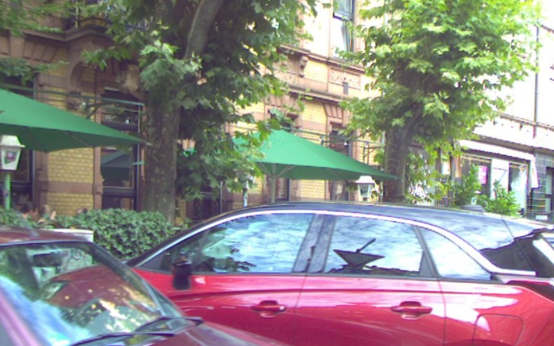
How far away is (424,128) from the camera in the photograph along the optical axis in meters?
14.6

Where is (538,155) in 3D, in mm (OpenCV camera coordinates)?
(9654, -555, 27521)

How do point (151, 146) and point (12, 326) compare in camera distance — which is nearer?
point (12, 326)

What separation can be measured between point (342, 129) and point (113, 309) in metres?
13.1

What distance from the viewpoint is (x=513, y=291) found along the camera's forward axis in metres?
4.16

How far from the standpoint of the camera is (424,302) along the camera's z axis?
424cm

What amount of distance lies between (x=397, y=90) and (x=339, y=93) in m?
3.32

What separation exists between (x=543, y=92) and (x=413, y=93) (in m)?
15.8

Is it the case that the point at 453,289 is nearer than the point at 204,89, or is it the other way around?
the point at 453,289

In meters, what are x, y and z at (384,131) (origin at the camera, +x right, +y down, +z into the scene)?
(2.45, -0.91, 16.79)

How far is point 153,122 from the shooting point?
10.5m

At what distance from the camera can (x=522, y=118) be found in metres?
27.0

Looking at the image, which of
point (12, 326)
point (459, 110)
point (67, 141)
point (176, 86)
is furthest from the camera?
point (459, 110)

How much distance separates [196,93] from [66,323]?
6.59 m

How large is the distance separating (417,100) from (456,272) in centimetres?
1029

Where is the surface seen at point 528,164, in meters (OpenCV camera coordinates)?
(9.27, -0.22, 27.42)

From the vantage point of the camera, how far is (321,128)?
18.2 metres

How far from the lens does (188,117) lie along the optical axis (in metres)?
10.8

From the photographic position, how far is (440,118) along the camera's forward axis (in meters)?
14.0

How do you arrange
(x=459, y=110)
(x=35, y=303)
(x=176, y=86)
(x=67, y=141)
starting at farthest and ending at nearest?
(x=459, y=110) > (x=67, y=141) > (x=176, y=86) > (x=35, y=303)

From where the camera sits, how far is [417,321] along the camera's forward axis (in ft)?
13.8

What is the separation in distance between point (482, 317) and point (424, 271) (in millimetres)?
416
